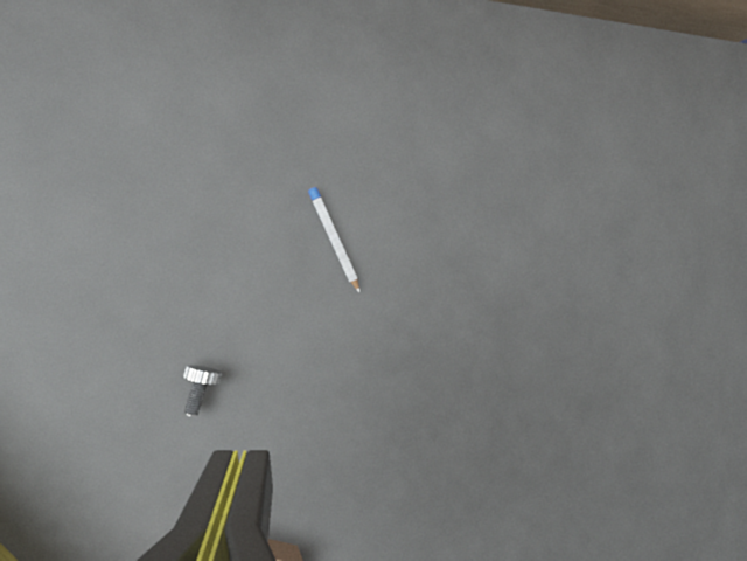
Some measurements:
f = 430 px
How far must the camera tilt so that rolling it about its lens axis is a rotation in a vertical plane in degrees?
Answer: 68 deg
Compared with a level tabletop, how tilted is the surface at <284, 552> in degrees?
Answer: 90 deg
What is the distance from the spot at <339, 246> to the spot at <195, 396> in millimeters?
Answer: 147 millimeters
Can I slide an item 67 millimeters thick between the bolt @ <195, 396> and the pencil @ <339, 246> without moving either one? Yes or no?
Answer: Yes
